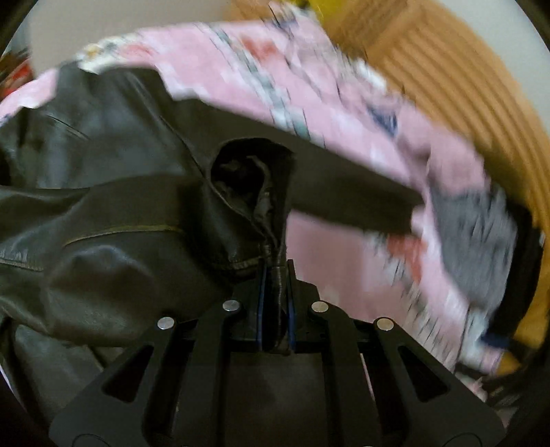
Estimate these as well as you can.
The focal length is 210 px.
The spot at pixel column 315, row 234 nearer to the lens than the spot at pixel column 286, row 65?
yes
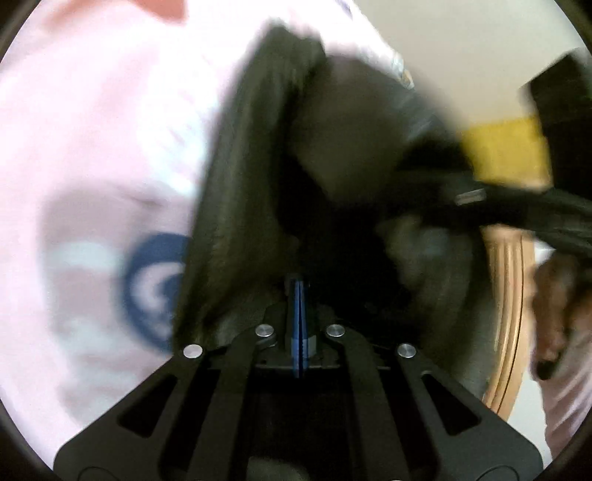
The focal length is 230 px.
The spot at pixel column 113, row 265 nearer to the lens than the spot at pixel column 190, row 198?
yes
